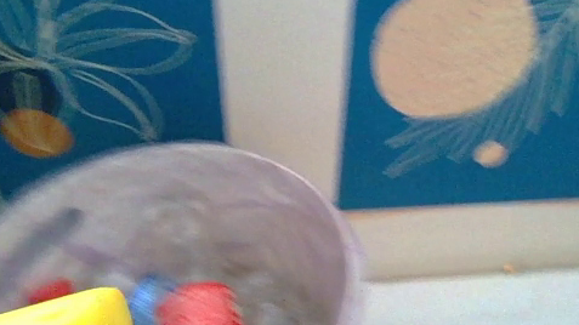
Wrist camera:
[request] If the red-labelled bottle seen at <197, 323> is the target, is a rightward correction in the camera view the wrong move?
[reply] yes
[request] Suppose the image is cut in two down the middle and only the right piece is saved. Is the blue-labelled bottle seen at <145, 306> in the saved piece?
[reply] no
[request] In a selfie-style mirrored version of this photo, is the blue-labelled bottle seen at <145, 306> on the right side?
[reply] yes
